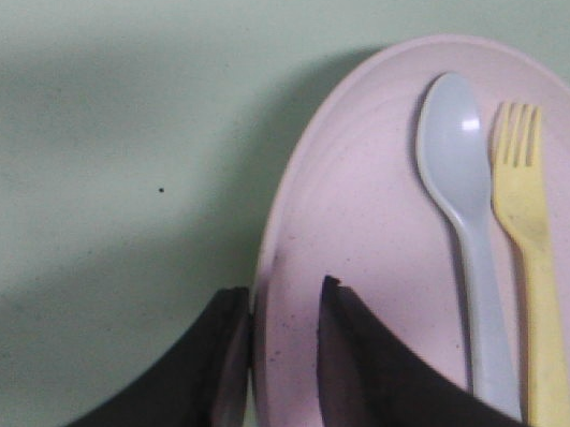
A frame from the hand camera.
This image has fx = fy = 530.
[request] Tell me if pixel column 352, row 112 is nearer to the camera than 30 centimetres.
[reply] yes
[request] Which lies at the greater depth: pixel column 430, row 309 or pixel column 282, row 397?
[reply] pixel column 430, row 309
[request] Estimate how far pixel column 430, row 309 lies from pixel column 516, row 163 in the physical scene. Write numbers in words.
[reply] seven centimetres
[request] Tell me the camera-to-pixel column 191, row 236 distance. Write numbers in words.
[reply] seventeen centimetres
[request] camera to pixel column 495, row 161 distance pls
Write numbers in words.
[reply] twenty-one centimetres
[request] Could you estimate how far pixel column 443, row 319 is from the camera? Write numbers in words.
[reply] nineteen centimetres
